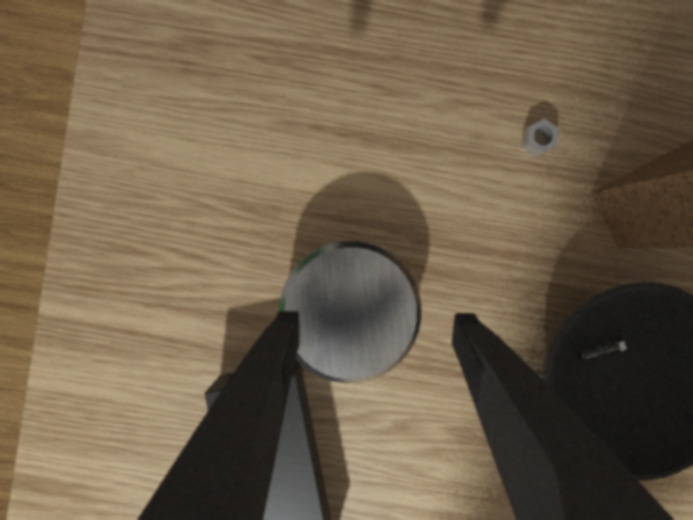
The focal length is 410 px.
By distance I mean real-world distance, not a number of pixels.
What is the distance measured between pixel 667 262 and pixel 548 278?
0.084 m

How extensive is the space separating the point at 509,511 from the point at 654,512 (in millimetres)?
255

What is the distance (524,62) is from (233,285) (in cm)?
24.4

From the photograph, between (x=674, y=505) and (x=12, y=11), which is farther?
(x=12, y=11)

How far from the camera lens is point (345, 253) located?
0.789ft

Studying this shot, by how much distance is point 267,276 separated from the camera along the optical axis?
27.4cm

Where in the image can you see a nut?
(547, 133)

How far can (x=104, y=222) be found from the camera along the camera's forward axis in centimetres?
26.9

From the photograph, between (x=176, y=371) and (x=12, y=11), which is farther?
(x=12, y=11)

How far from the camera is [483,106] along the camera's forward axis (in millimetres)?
277

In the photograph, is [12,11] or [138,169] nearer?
[138,169]

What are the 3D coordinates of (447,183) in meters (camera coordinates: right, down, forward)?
(0.067, -0.051, 0.277)

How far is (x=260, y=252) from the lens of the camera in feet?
0.897

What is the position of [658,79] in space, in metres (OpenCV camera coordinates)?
(0.211, -0.122, 0.281)

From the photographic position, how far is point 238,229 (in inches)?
10.73

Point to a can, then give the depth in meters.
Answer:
(352,310), 0.241 meters

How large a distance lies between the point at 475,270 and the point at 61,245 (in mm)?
272

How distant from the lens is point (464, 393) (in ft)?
0.922

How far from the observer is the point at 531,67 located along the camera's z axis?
27.7cm
